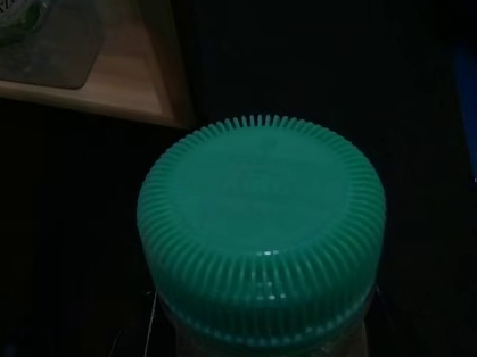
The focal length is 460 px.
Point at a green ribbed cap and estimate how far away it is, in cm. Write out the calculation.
Location: (262, 209)
Endpoints: (139, 227), (382, 241)
Size in the image = √((382 - 139)² + (241 - 227)²) = 243 px
Real size ≈ 3.5 cm
Distance = focal length × real size / size in the image = 460 × 3.5 / 243 = 6.6 cm
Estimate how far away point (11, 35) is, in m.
0.30
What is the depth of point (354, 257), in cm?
6.0
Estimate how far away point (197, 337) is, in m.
0.07
